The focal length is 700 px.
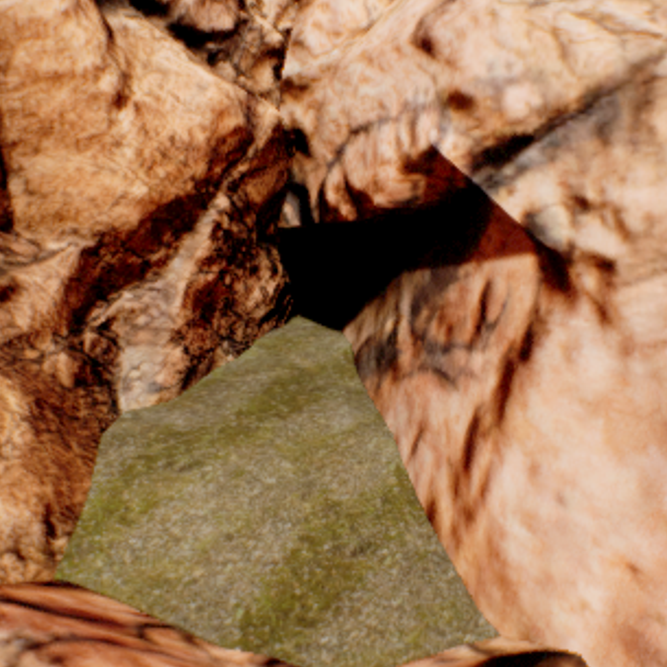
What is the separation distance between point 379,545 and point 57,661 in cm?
410

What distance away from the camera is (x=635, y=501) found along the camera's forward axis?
6.67m

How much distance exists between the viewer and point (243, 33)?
1225 cm

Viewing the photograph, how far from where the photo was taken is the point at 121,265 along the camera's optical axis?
1139 centimetres

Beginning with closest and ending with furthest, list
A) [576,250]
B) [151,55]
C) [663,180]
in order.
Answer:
1. [663,180]
2. [576,250]
3. [151,55]

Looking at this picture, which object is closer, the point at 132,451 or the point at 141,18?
the point at 141,18

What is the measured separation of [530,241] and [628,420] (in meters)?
2.76

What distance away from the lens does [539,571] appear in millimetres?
7521

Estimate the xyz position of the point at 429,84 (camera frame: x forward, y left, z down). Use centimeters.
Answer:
(987, -139, -354)

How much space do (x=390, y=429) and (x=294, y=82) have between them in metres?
6.34

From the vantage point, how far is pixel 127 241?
11100 mm

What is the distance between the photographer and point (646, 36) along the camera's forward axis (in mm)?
8152

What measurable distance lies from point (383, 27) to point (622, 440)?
7455 millimetres

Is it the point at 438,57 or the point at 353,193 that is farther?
the point at 353,193

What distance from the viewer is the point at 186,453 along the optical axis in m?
11.1

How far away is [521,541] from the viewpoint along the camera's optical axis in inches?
308

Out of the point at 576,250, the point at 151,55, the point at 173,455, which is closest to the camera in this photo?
the point at 576,250

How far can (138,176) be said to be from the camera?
10.4 metres

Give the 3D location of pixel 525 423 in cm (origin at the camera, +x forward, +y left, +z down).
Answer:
(809, -228, 105)

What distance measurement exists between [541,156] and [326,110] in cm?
472

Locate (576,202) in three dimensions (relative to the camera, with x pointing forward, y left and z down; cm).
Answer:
(812, -289, -156)

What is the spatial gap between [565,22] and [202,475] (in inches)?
315

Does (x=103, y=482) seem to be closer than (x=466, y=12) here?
No
